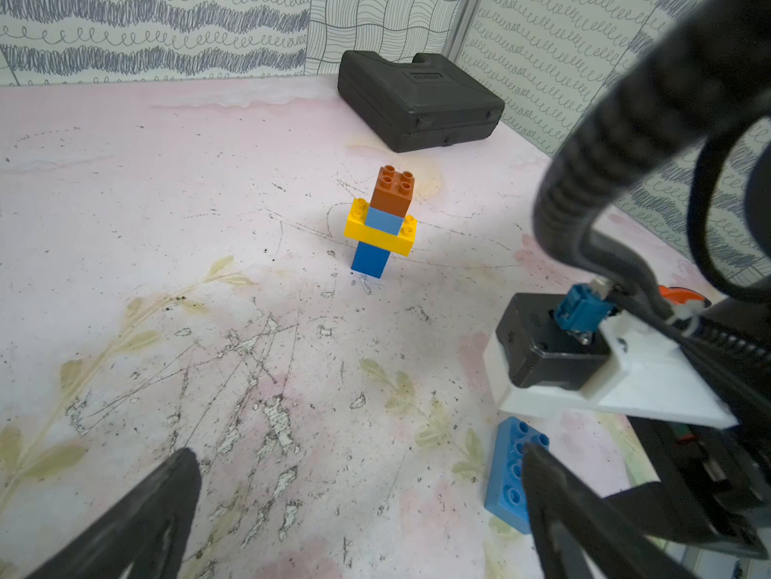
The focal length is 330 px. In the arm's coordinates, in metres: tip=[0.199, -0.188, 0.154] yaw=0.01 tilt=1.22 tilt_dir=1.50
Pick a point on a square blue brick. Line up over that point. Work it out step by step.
Square blue brick: at (505, 502)
Going straight down, the gripper lands at: (309, 536)
Error right in the picture ~ 0.127 m
Error up in the picture ~ 0.019 m
Picture right, in the arm's axes = (cos(yaw), sin(yaw)) = (cos(0.01), sin(0.01)) = (1.000, 0.010)
Picture up, in the arm's axes = (-sin(yaw), cos(yaw)) = (-0.010, 1.000)
Move = error right * picture right + error up * picture up = 0.127 * (1.000, 0.010) + 0.019 * (-0.010, 1.000) = (0.127, 0.020) m
Goal = tip + move = (0.199, -0.188) + (0.127, 0.020) = (0.326, -0.168) m
Length of the move = sqrt(0.127**2 + 0.020**2) = 0.129 m
Already lined up (within 0.02 m)? 0.129 >= 0.02, so no
